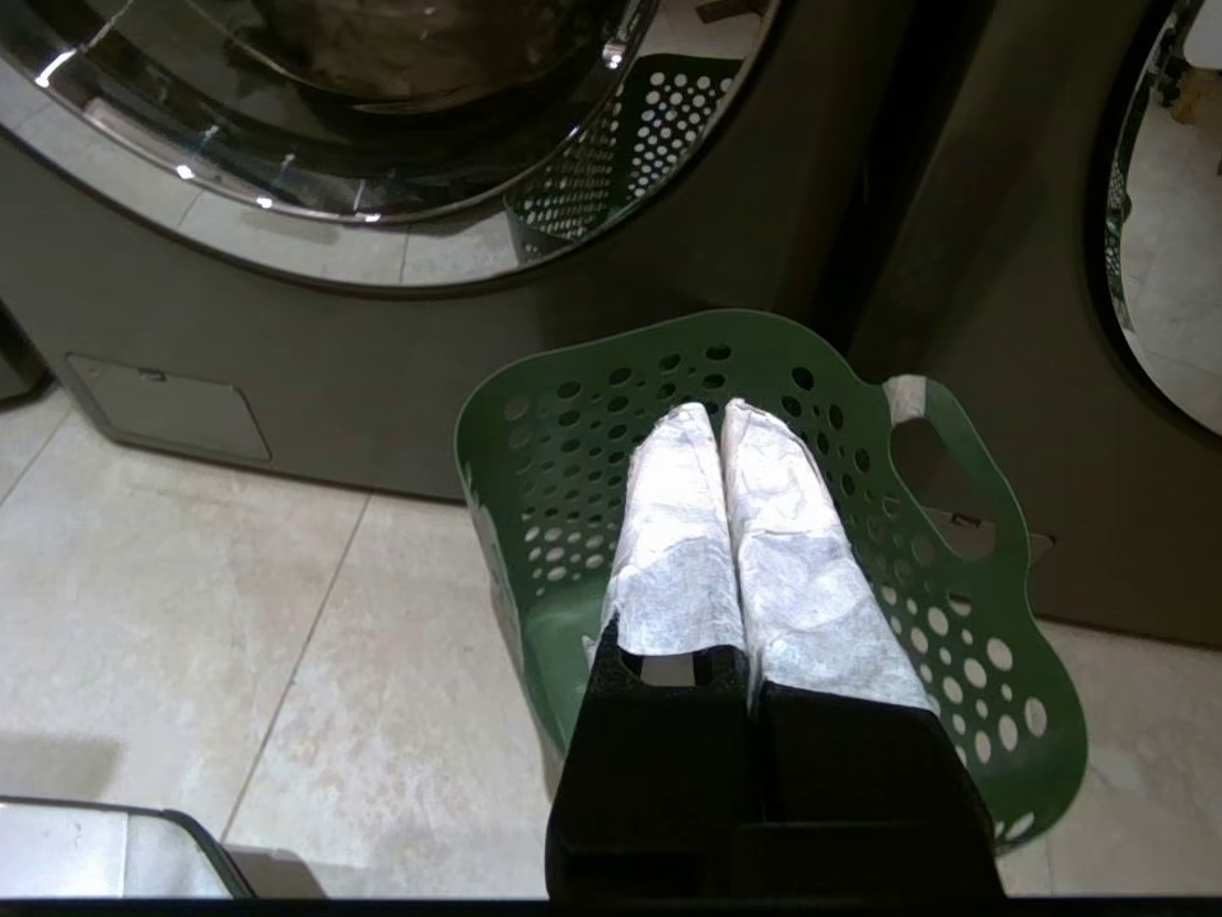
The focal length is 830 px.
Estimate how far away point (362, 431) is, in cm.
75.2
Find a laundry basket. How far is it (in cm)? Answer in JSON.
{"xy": [632, 144], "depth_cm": 48.6}
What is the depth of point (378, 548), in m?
0.813
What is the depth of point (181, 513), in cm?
81.3
